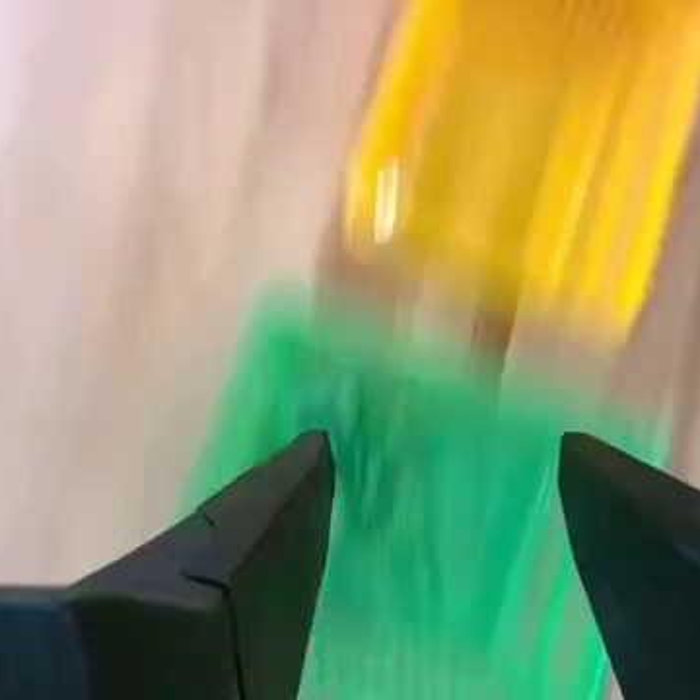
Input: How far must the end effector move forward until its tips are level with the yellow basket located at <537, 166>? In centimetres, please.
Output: Around 20.2 cm to go.
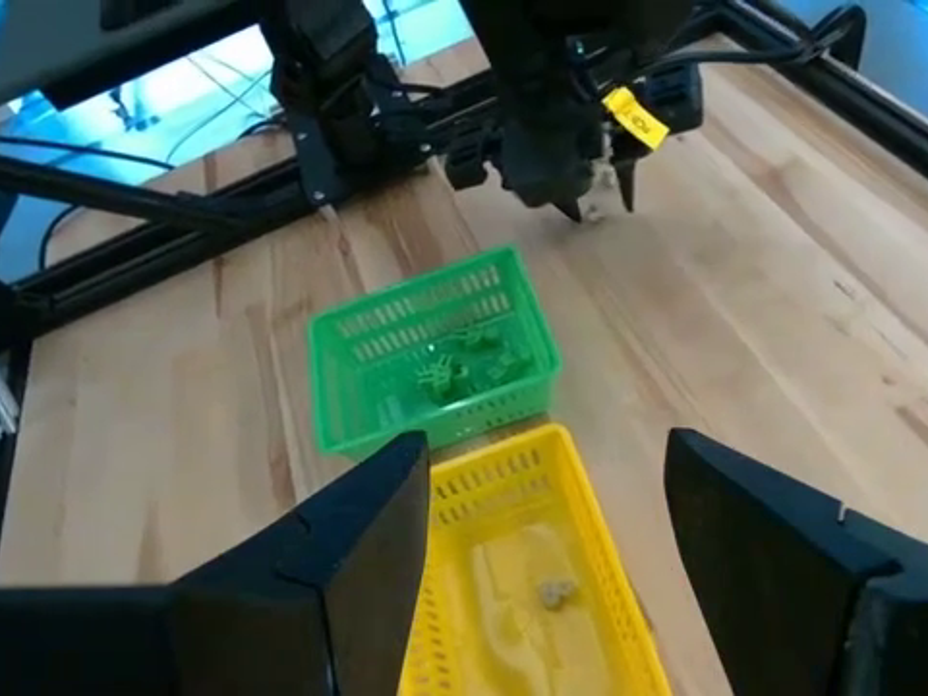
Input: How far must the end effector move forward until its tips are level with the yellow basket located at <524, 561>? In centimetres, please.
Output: Around 19.3 cm to go.
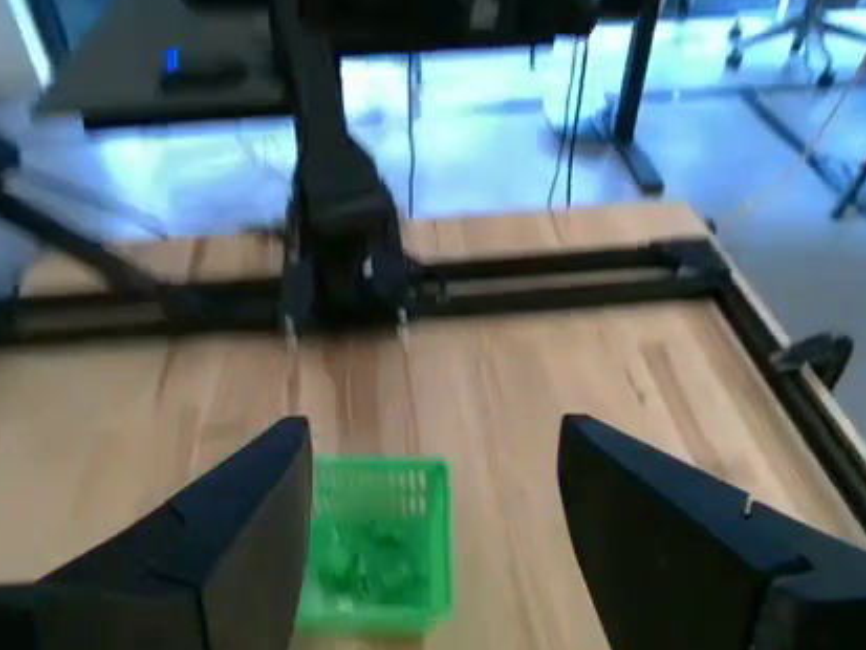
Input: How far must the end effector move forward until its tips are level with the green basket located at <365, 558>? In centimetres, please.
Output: Around 29.0 cm to go.
